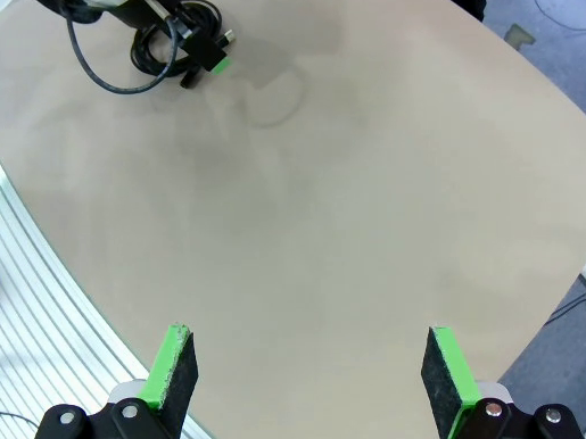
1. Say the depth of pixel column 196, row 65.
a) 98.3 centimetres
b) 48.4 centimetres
b)
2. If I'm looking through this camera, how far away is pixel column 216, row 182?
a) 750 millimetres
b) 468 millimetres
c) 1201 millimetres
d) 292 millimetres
b)
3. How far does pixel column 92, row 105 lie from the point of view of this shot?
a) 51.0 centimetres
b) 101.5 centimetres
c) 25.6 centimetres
a)
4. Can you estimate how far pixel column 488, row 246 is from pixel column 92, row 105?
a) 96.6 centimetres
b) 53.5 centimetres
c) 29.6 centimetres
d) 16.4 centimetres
b)
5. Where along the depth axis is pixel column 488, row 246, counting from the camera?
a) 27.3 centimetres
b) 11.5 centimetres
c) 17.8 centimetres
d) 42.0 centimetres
d)
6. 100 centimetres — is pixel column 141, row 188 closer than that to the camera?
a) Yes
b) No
a)
